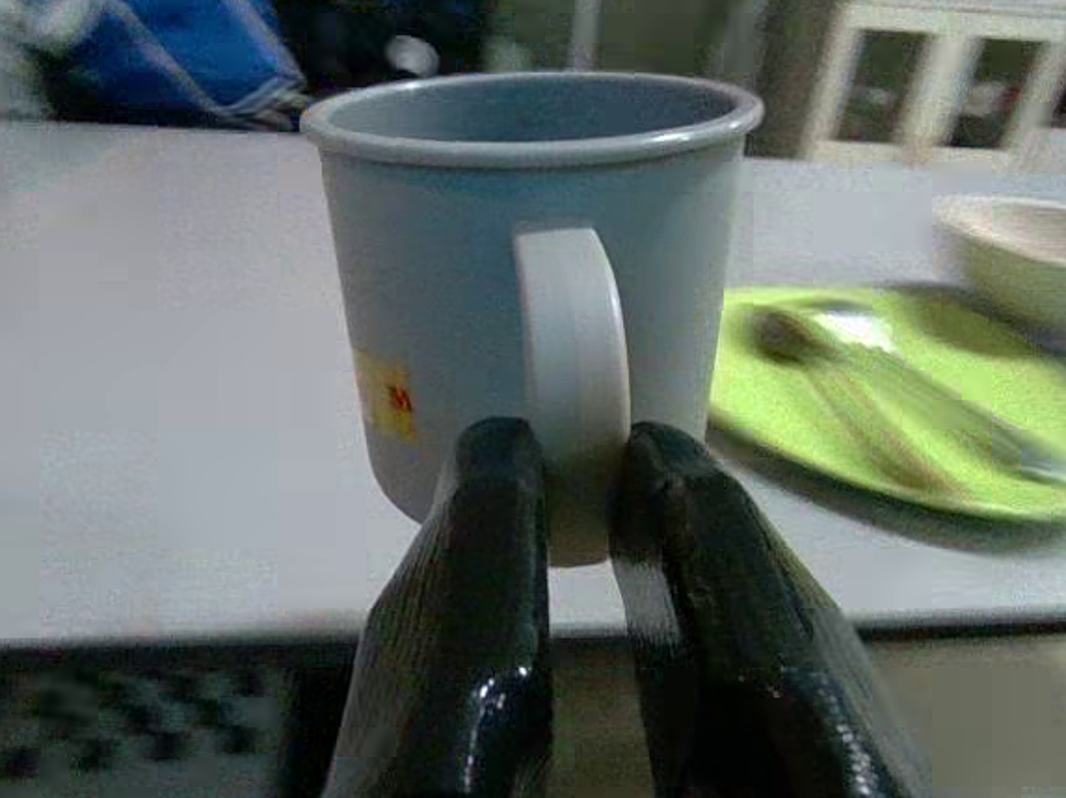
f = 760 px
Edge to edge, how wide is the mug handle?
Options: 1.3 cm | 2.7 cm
1.3 cm
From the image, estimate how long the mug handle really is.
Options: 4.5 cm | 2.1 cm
4.5 cm
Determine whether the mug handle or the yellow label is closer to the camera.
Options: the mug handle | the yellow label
the mug handle
